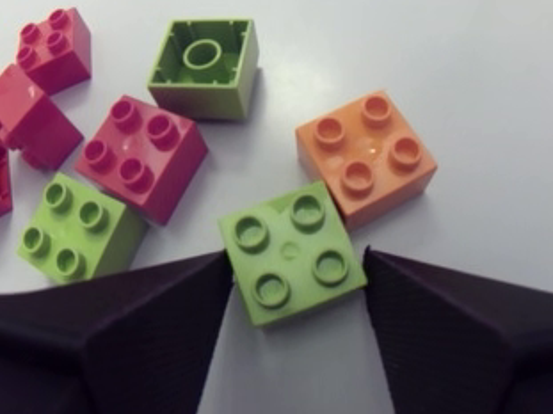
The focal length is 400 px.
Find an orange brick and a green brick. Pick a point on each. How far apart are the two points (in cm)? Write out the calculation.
Orange brick: at (361, 150), depth ≈ 11.6 cm
Green brick: at (299, 270), depth ≈ 10.6 cm
Difference across the image ≈ 3.7 cm
Depth difference = 11.6 - 10.6 = 1.0 cm
Straight-line distance = sqrt(difference across the image^2 + depth difference^2) = sqrt(3.7^2 + 1.0^2) = 3.8 cm
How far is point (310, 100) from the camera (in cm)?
14.7
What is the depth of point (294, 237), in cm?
10.9
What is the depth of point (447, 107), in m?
0.143
